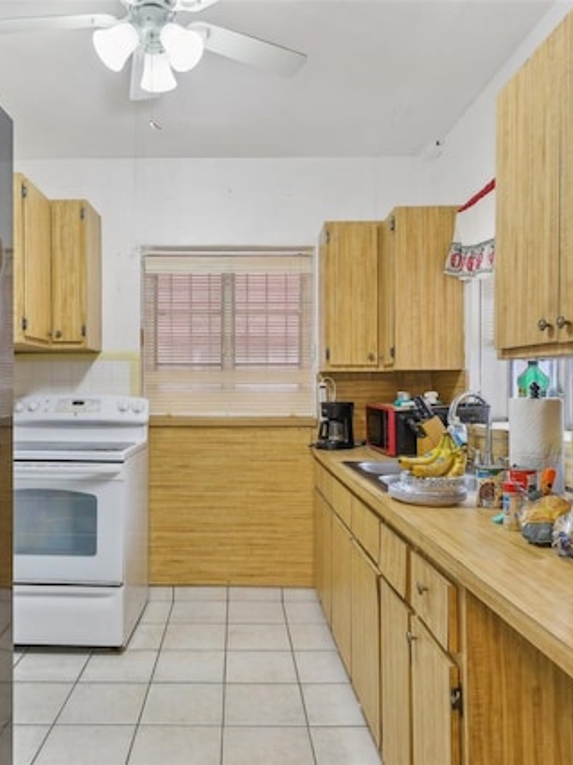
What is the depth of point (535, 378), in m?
1.97
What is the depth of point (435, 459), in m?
1.93
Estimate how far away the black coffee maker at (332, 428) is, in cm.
325.2
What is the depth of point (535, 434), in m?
1.69
